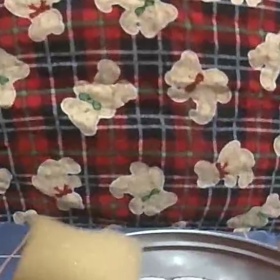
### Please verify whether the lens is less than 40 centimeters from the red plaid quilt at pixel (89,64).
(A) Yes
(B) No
(A) Yes

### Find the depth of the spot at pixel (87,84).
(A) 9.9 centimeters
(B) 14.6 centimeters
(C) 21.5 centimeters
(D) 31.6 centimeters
(D) 31.6 centimeters

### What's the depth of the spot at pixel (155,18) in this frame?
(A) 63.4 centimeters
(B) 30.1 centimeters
(B) 30.1 centimeters

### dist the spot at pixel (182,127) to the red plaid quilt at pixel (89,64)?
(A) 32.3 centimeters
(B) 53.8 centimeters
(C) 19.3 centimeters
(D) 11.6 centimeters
(D) 11.6 centimeters

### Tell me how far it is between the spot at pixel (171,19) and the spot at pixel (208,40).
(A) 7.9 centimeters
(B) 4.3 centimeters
(B) 4.3 centimeters

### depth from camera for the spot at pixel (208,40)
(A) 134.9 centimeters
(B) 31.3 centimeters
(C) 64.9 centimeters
(B) 31.3 centimeters

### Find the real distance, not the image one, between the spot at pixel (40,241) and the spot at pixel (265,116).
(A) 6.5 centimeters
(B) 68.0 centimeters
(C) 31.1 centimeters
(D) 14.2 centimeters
(C) 31.1 centimeters

